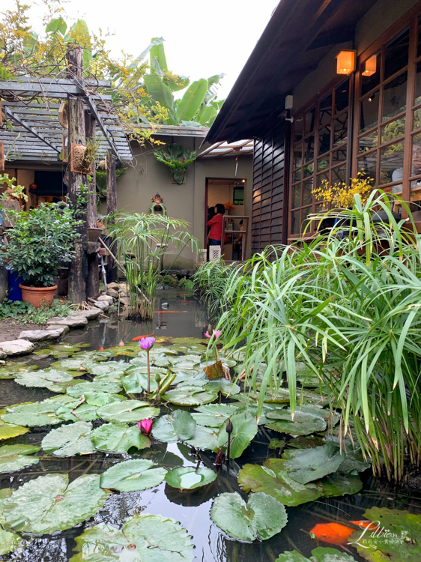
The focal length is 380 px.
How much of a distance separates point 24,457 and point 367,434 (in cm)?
115

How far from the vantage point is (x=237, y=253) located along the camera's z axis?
10.9 m

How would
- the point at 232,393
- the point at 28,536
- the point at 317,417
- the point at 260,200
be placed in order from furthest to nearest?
1. the point at 260,200
2. the point at 232,393
3. the point at 317,417
4. the point at 28,536

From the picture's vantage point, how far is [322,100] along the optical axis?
163 inches

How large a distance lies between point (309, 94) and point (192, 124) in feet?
16.0

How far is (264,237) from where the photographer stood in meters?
6.43

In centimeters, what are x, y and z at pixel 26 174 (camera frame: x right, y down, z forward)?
(-428, -247, 877)

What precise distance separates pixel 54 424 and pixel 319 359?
115 cm

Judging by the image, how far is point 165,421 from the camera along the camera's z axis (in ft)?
5.10

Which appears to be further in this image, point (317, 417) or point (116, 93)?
point (116, 93)

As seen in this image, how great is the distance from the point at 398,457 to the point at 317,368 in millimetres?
366

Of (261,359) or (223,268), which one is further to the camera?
(223,268)

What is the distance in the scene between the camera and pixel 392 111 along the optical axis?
2.82m

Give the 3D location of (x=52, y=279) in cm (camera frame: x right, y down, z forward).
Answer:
(-165, -1, 395)

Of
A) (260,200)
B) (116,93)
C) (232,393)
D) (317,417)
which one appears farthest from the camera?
(260,200)

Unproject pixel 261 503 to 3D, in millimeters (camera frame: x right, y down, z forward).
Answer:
(145, 628, 1063)

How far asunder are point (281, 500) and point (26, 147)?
323 inches

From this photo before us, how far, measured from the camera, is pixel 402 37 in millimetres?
2744

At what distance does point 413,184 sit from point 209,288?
2.87 metres

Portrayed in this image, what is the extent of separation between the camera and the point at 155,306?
16.9 ft

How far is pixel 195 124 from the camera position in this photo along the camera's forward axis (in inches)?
352

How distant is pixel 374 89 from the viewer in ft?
10.0

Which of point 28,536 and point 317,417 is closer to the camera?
point 28,536
